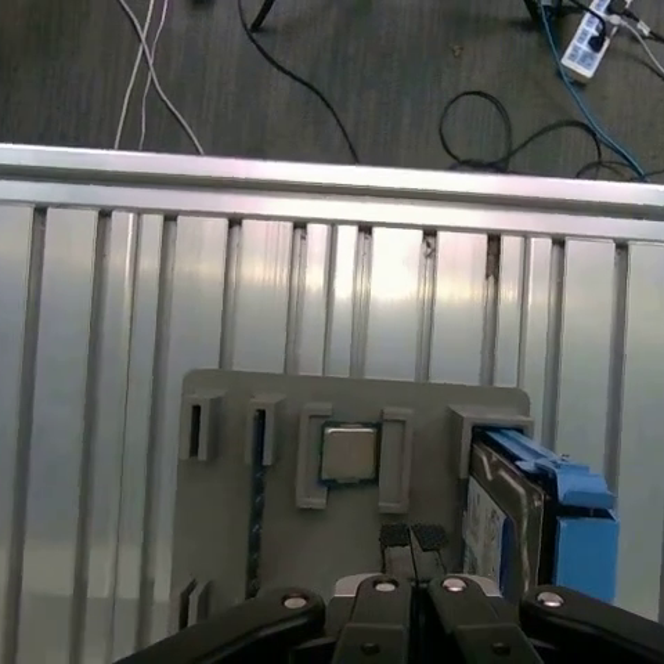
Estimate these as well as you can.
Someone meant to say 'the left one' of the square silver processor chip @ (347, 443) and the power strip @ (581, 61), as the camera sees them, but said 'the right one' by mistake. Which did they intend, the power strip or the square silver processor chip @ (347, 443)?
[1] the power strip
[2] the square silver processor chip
[2]
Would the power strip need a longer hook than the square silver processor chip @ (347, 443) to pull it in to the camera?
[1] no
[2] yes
[2]
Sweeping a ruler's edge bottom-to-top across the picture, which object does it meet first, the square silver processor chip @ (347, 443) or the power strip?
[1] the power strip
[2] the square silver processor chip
[2]
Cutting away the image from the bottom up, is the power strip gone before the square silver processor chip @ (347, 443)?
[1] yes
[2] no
[2]
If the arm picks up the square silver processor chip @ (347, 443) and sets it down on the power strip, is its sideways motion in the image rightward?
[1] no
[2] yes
[2]
